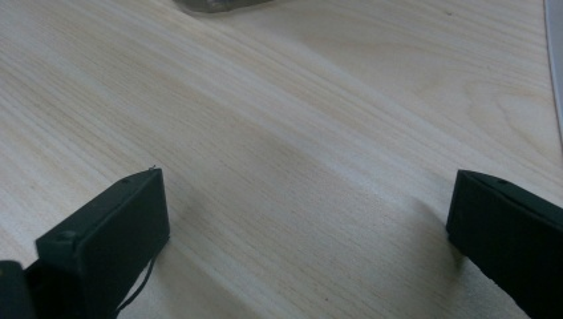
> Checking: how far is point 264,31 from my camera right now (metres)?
Roughly 0.141 metres.
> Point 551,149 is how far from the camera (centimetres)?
Close to 11.1 centimetres.
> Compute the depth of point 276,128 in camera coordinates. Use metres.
It's roughly 0.116 metres from the lens.
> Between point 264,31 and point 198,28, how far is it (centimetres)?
It's about 3.3 centimetres.
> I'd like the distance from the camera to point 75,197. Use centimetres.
Depth: 10.3 centimetres.
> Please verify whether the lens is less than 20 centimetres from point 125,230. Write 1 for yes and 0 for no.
1
